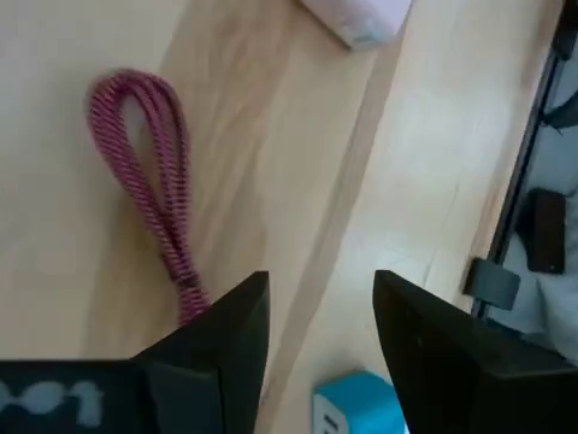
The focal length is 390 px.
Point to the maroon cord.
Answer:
(153, 181)

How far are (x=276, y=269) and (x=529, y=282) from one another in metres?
0.236

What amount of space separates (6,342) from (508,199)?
295 mm

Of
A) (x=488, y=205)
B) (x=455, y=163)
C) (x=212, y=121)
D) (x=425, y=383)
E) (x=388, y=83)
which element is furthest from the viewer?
(x=488, y=205)

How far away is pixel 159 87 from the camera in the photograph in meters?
0.138

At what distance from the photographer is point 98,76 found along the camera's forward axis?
0.433 feet

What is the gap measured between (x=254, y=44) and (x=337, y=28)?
0.038m

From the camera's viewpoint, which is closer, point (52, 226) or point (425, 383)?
point (425, 383)

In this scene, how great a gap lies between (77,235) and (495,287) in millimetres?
261

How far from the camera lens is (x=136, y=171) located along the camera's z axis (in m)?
0.134

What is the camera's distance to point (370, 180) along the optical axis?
0.204 metres

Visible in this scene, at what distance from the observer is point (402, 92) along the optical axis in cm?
20.8

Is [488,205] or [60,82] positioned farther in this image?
[488,205]

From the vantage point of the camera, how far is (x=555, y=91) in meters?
0.278

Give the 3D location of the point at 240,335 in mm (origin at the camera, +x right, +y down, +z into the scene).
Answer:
(-9, 21, 68)

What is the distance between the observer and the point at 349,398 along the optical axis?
190 mm

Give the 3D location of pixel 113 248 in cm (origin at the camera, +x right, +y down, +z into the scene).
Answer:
(-6.4, 1.2, 14.2)

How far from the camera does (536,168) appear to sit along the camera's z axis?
0.285 m
